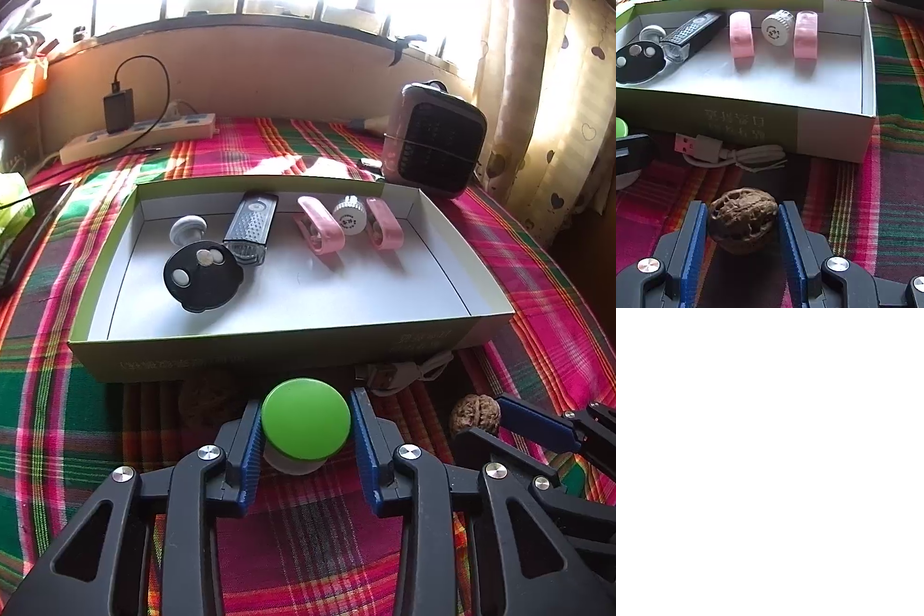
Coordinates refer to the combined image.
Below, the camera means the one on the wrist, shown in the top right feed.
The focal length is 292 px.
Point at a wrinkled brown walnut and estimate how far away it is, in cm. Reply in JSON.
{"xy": [742, 219], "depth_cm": 11.2}
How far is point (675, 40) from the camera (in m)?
0.224
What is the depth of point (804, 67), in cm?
21.4
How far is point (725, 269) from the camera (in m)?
0.124
